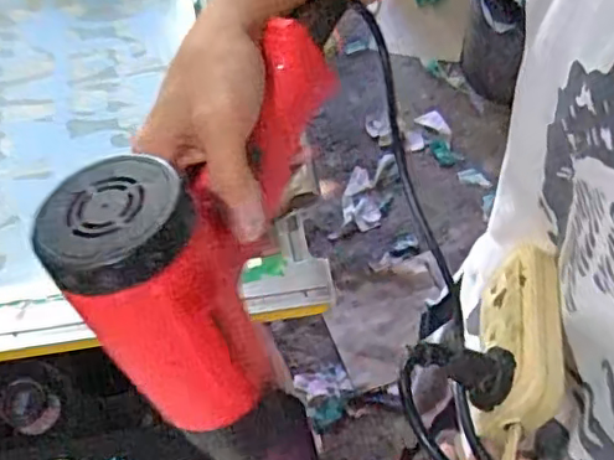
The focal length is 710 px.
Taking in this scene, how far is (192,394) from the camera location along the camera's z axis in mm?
365

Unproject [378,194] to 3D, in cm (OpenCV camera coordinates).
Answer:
(17.2, -8.6, 169.8)

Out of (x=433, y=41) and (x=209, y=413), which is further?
(x=433, y=41)

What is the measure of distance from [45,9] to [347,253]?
3.219 ft

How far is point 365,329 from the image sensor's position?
150.5cm

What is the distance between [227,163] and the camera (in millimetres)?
353

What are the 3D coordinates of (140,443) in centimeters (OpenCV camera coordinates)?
(-12.9, 16.6, 55.9)

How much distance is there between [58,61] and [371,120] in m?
1.101

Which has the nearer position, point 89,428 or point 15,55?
point 89,428

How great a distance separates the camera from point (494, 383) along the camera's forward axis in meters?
0.371

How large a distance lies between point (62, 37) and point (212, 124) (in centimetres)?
46.5

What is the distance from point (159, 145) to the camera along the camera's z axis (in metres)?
0.365

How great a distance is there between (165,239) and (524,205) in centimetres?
24.8

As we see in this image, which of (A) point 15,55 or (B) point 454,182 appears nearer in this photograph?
(A) point 15,55

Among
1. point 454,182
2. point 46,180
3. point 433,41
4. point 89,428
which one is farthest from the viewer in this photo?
point 433,41

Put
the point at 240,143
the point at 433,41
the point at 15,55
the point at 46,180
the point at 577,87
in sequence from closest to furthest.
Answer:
the point at 577,87, the point at 240,143, the point at 46,180, the point at 15,55, the point at 433,41

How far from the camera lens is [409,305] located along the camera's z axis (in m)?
1.530

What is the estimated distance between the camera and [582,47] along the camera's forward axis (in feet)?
0.998

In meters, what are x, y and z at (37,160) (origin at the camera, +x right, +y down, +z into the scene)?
(-0.253, -0.066, 0.678)

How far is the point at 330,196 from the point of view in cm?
168.4

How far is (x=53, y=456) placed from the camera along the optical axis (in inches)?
21.97

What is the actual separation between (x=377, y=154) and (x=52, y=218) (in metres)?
1.460

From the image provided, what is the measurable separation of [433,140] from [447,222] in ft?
0.835
